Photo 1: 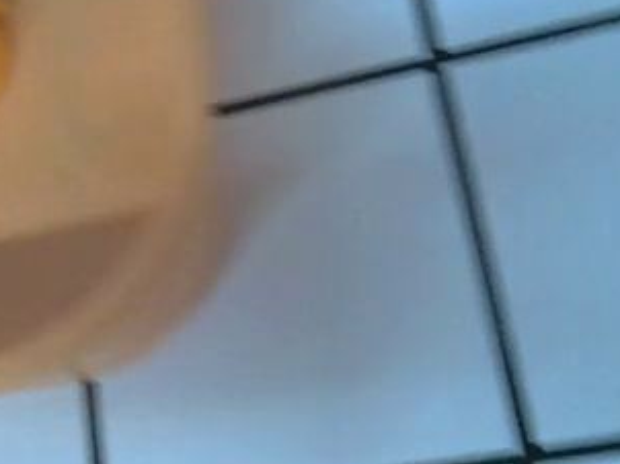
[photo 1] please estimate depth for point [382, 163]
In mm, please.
It's roughly 209 mm from the lens.

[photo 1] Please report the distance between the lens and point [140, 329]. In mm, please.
182 mm, roughly.

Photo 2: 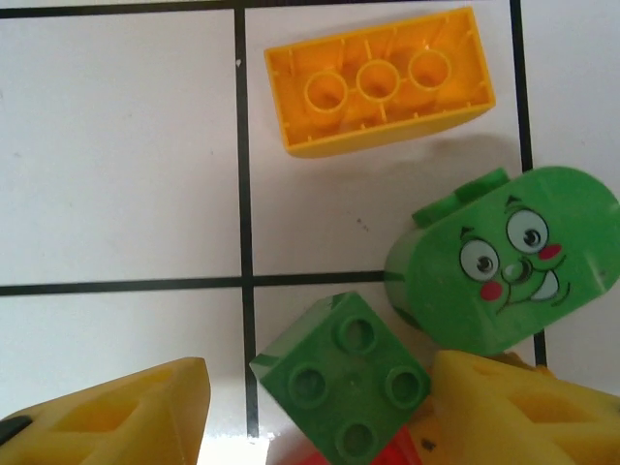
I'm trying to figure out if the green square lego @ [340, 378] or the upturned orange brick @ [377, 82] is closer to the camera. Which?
Closer: the green square lego

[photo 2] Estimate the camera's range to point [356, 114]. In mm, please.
It's about 117 mm away.

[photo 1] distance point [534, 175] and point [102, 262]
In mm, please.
That's roughly 108 mm.

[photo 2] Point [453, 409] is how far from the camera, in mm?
Approximately 81 mm.

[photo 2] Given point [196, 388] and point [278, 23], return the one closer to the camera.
That's point [196, 388].

